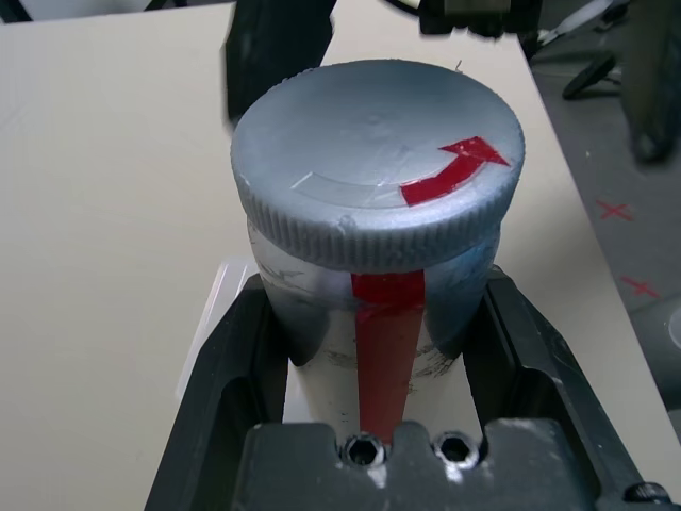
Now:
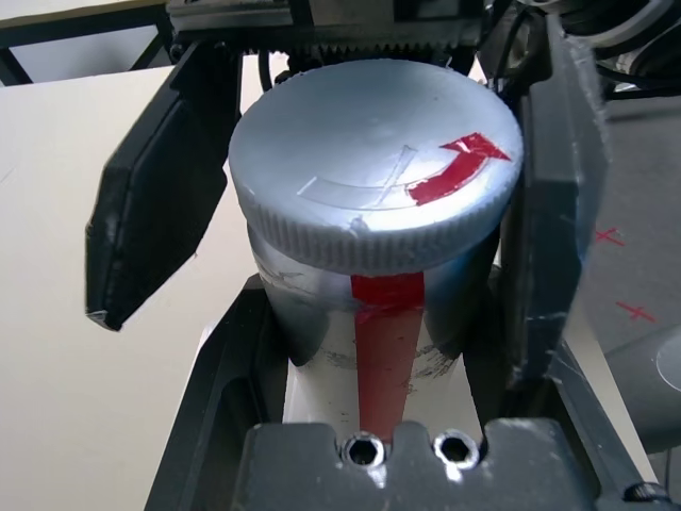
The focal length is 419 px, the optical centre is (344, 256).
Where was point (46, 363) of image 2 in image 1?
[57, 298]
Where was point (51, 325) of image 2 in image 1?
[61, 261]
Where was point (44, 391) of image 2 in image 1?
[55, 324]
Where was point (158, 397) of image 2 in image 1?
[170, 335]
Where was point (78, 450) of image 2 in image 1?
[91, 382]
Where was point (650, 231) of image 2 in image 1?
[662, 207]
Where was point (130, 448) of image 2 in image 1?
[142, 383]
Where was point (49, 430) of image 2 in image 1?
[62, 362]
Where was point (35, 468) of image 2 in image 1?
[50, 397]
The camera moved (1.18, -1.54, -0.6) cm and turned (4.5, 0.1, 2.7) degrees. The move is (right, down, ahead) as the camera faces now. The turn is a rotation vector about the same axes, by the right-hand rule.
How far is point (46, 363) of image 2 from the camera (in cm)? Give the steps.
Same point in image 1: (57, 298)
Lens distortion: too large to triangulate
Depth ≈ 31.0 cm
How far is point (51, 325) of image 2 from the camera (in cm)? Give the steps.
Same point in image 1: (61, 261)
Lens distortion: small
Corrected for the turn = (61, 261) rotated by (-4.5, -0.1, -2.7) degrees = (60, 307)
Disparity in y = 307 − 325 = -18 px
Pixels from centre = 307 − 256 = 51 px
Depth = (focal length × move down − pixels from centre × move ahead) ÷ disparity = (419 × (-1.54) − 51 × (-0.6)) ÷ (-18) = (-645.26 − (-30.6)) ÷ (-18) = -614.66 ÷ (-18) = 34.1 cm
